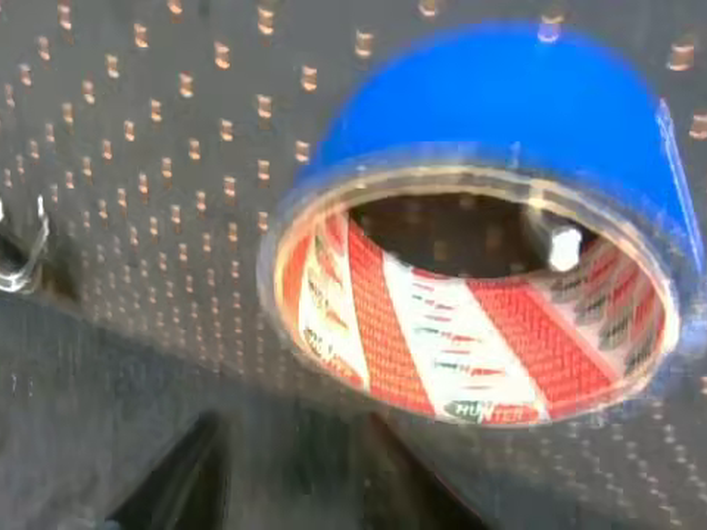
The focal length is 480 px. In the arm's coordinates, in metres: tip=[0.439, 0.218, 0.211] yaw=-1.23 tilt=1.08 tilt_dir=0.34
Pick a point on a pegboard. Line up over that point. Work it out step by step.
Pegboard: at (87, 133)
Where the gripper would land: (285, 523)
Offset right in the picture ≈ -0.081 m
Offset up in the picture ≈ 0.114 m
Picture right, in the arm's axes = (cos(yaw), sin(yaw)) = (cos(-1.23), sin(-1.23)) = (0.334, -0.942)
Picture up, in the arm's axes = (-sin(yaw), cos(yaw)) = (0.942, 0.334)
Move = offset right × picture right + offset up × picture up = -0.081 × (0.334, -0.942) + 0.114 × (0.942, 0.334) = (0.080, 0.114) m
New position = tip + move = (0.439, 0.218) + (0.080, 0.114) = (0.519, 0.332) m
Length of the move = √(0.080² + 0.114²) = 0.139 m
Already lined up (within 0.02 m)? 0.139 ≥ 0.02, so no
